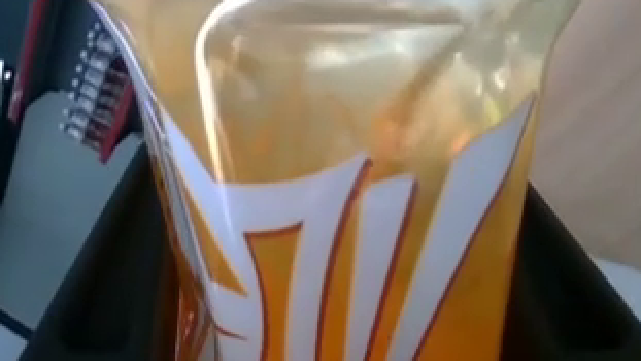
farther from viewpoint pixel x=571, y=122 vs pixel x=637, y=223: pixel x=571, y=122
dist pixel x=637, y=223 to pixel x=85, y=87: 222 cm
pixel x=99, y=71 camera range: 223 cm
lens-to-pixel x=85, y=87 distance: 227 cm
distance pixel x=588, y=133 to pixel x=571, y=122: 2 cm
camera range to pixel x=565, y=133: 34 cm
